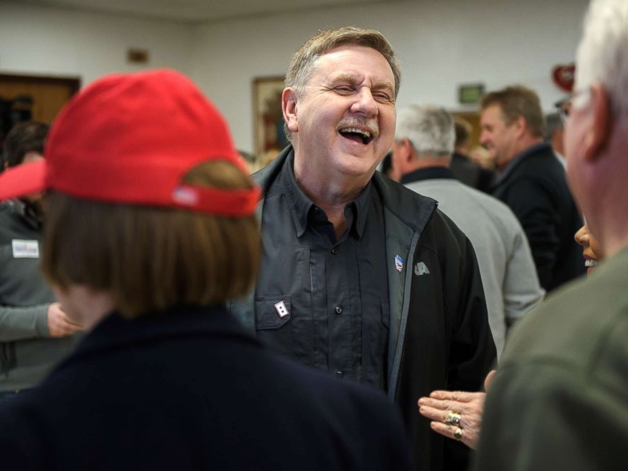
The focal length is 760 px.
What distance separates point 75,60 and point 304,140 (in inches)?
332

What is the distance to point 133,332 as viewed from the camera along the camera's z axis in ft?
3.13

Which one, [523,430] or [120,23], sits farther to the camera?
[120,23]

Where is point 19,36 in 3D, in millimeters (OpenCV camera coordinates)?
(-3594, -2428, 9341)

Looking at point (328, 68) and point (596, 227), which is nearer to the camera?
point (596, 227)

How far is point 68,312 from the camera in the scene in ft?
3.52

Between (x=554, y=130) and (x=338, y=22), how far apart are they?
4.88 metres

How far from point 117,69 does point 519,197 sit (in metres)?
7.21

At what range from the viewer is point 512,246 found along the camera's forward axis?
10.7 ft

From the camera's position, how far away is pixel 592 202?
931 mm

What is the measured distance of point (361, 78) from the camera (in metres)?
2.16

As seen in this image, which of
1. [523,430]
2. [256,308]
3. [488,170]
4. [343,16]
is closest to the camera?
[523,430]

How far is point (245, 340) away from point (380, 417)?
0.23 meters

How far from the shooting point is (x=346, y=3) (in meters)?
9.78

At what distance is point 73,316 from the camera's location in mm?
1059

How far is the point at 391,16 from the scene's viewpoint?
31.4 feet

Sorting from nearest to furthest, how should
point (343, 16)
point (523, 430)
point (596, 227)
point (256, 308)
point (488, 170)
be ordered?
point (523, 430) < point (596, 227) < point (256, 308) < point (488, 170) < point (343, 16)

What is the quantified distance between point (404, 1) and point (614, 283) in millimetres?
9207

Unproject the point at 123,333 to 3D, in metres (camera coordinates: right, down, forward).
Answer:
(-0.24, 0.12, 0.95)

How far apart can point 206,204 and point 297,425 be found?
0.31 m

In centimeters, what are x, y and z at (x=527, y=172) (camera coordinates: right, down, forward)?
(124, -36, 440)

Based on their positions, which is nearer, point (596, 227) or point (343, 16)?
point (596, 227)

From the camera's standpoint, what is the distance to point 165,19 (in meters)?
10.6
